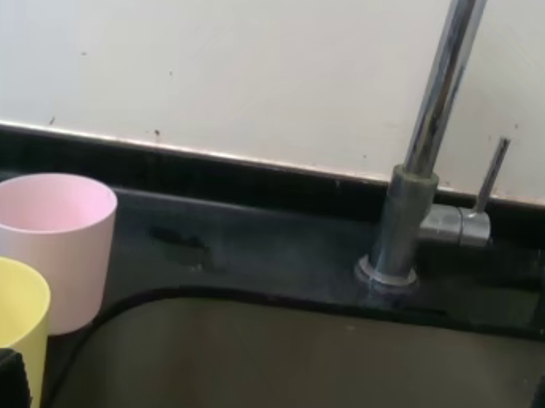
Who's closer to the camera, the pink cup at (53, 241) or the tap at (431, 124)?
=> the pink cup
